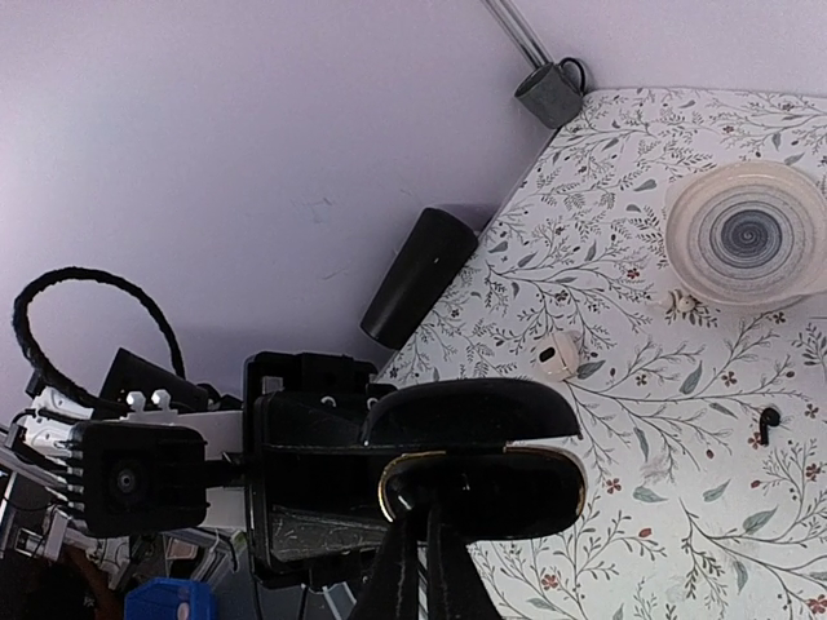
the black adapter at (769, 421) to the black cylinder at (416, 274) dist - 481 millimetres
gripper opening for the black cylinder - 83 millimetres
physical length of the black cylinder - 214 millimetres
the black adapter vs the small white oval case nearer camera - the black adapter
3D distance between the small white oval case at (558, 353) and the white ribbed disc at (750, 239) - 234 millimetres
